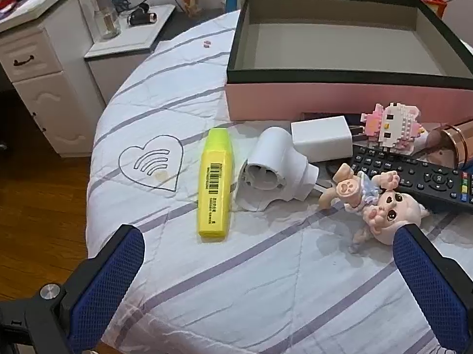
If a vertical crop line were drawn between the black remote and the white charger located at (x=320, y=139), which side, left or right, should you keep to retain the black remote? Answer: right
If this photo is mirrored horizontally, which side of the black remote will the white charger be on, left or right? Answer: right
